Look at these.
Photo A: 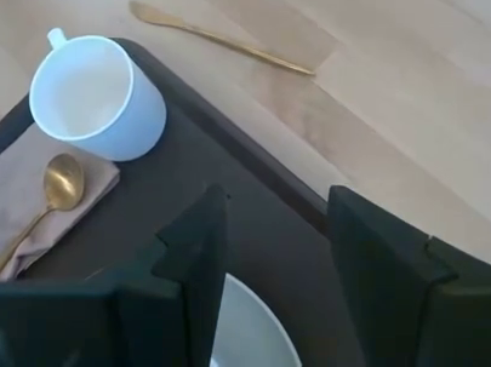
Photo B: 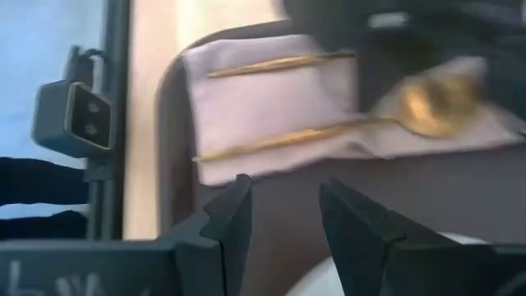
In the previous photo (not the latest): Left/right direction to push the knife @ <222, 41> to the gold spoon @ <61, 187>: left.
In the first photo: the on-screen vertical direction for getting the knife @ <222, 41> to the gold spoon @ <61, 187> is down
